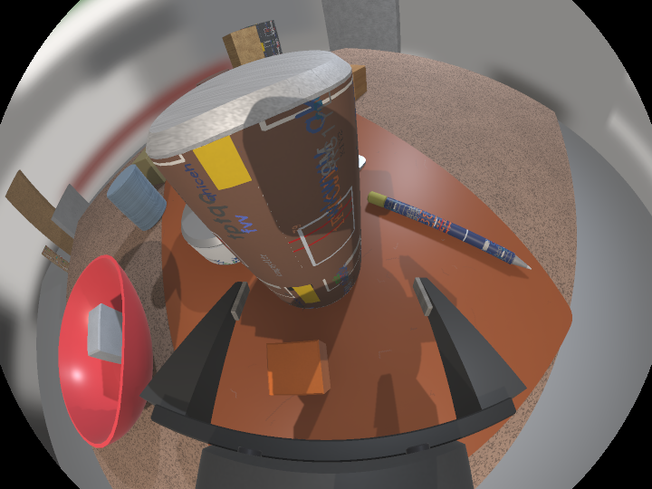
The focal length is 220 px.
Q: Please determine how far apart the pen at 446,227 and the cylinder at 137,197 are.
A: About 30.0 centimetres.
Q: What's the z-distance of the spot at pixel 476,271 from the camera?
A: About 12.7 centimetres.
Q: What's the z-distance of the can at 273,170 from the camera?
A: About 4.3 centimetres.
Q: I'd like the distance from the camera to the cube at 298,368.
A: About 9.1 centimetres.
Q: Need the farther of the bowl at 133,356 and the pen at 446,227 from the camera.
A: The pen.
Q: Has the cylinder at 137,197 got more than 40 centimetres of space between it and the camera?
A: Nope.
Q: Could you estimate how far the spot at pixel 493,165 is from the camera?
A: About 18.0 centimetres.
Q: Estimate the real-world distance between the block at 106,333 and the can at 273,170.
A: About 19.1 centimetres.
